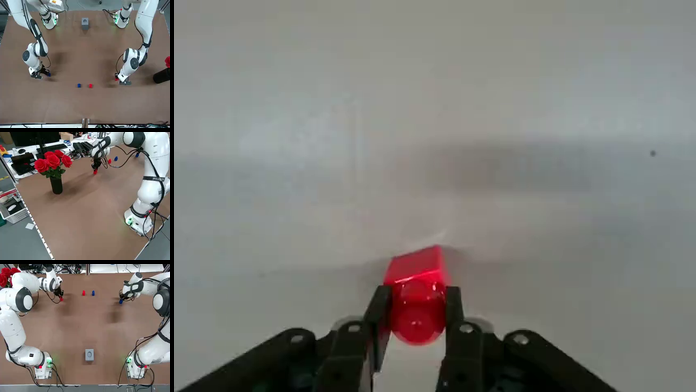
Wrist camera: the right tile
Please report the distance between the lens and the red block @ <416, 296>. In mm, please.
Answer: 147 mm.
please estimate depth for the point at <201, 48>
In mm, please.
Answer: 175 mm.
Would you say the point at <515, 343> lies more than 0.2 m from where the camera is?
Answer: No.
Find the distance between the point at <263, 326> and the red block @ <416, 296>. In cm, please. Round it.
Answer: 12 cm.
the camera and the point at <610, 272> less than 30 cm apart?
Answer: Yes.
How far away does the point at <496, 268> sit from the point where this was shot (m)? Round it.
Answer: 0.20 m.
